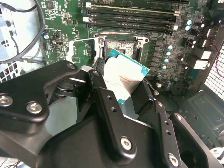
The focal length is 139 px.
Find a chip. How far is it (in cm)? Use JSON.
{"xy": [123, 75], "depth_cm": 14.1}
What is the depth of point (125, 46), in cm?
25.8
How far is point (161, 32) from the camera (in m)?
0.249
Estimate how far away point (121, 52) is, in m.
0.264
